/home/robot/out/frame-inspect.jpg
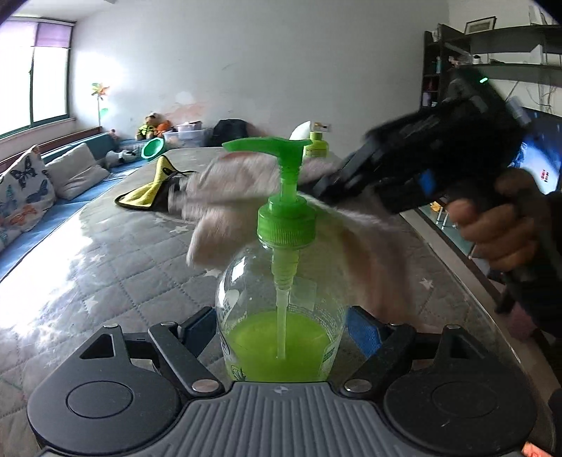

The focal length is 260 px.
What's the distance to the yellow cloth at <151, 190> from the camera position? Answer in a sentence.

It's 47.4 cm away.

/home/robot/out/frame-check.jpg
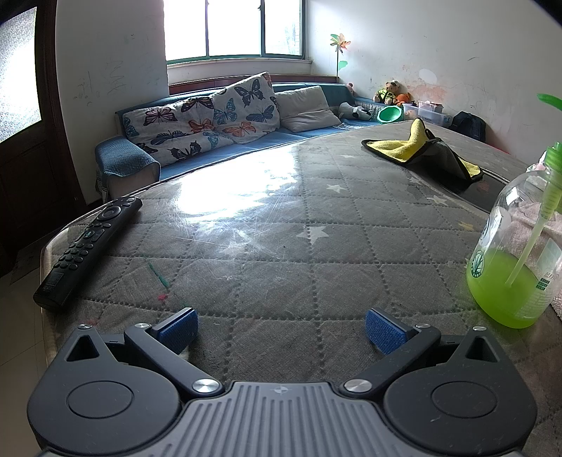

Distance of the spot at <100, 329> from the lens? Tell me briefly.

Maybe 14.2 cm.

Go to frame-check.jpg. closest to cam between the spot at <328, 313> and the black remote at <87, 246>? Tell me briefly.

the spot at <328, 313>

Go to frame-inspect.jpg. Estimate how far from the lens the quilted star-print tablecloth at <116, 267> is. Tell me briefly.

Maybe 28.7 cm.

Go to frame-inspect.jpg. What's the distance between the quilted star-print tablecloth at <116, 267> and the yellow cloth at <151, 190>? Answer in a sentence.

It's about 24.0 cm.

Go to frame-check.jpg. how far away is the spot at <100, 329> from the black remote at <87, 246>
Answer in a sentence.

That's roughly 9.0 cm.

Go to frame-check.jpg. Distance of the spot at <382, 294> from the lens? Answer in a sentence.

The depth is 17.1 cm.

